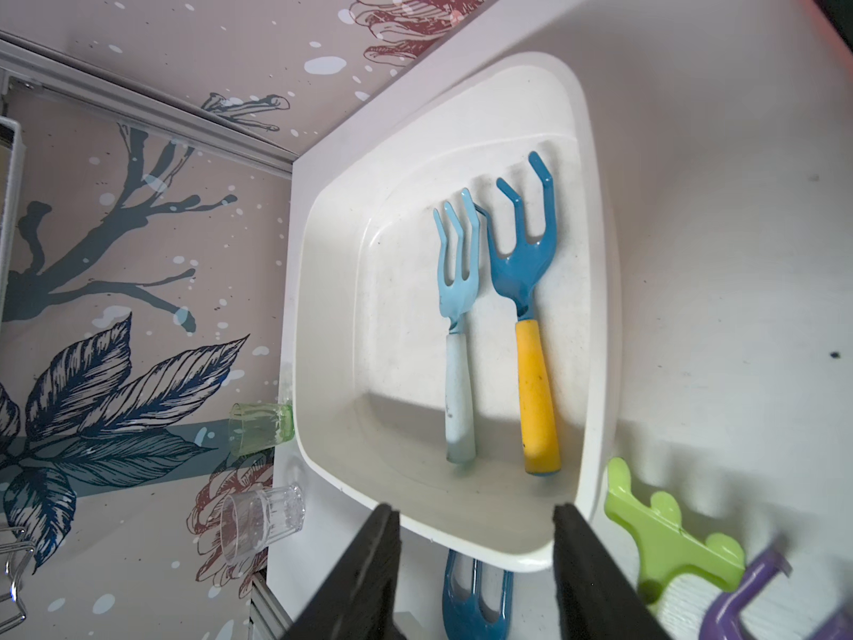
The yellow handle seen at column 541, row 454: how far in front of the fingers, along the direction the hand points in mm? 119 millimeters
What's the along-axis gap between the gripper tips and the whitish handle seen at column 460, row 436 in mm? 165 millimeters
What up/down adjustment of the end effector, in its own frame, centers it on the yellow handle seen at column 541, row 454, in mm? down by 102 millimeters
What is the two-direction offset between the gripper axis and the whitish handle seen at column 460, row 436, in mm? left by 11 millimeters and down by 131 millimeters
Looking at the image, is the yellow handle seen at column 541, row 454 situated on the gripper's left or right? right
